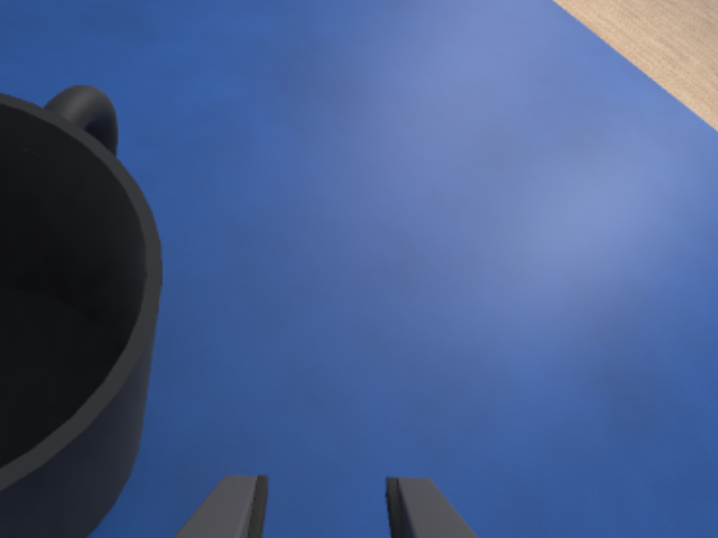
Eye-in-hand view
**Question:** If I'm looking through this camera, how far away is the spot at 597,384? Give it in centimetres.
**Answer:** roughly 24.9 cm

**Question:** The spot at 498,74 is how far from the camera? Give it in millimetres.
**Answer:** roughly 351 mm

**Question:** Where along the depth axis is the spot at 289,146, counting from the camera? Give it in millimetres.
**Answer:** roughly 264 mm

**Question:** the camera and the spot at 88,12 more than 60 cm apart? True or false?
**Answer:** false

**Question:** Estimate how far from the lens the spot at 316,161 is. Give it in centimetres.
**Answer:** roughly 26.5 cm

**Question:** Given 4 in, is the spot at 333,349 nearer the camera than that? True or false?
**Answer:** false

